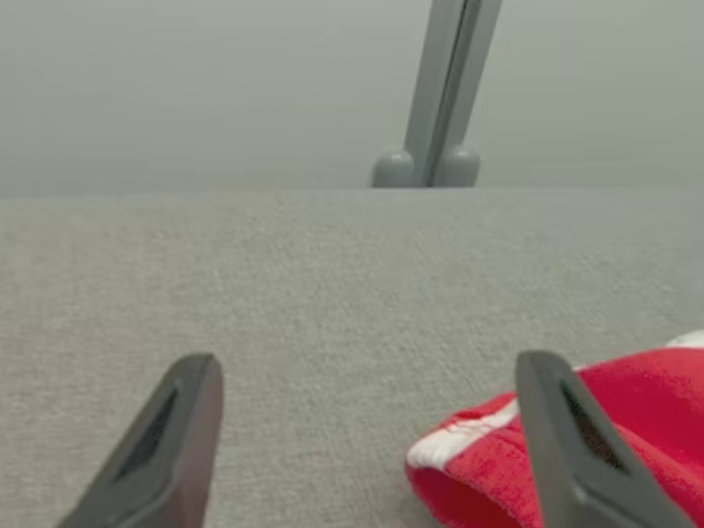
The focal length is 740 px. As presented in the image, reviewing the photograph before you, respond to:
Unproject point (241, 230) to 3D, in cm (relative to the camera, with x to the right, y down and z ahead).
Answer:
(-5.3, -1.6, 36.8)

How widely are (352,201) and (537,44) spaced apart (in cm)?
37.8

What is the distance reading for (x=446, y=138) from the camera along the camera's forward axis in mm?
737

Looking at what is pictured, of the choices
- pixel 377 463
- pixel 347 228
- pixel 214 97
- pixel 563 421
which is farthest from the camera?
pixel 214 97

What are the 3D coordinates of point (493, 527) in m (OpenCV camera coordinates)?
(0.037, 0.068, 0.184)

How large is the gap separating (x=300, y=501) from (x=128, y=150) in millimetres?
491

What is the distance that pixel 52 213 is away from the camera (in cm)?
36.6

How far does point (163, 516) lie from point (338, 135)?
2.086 ft

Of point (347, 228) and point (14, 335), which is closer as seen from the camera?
point (14, 335)

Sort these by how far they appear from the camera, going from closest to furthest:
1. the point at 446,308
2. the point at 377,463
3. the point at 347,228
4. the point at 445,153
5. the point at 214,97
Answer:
the point at 377,463 < the point at 446,308 < the point at 347,228 < the point at 214,97 < the point at 445,153

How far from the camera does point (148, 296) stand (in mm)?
310

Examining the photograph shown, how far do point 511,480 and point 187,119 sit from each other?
53.8cm

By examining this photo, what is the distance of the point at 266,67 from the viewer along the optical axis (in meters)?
0.64

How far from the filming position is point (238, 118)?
663 millimetres

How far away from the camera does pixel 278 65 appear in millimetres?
643

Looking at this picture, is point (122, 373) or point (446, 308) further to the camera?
point (446, 308)

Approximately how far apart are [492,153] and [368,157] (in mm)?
135

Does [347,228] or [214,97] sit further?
[214,97]

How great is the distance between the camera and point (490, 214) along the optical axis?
0.40 metres

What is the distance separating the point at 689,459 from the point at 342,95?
0.54 m

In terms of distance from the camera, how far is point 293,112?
2.205ft

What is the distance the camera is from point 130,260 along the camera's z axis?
33.2 cm

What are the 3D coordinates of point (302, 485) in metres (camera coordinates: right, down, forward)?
(-0.016, 0.071, 0.235)
